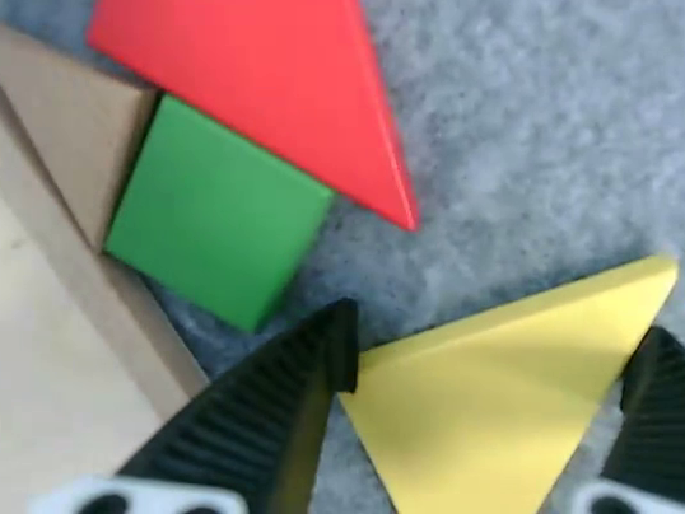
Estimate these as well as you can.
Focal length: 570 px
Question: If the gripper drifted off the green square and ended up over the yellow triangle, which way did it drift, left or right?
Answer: right

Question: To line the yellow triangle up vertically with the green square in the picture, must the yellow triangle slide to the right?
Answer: no

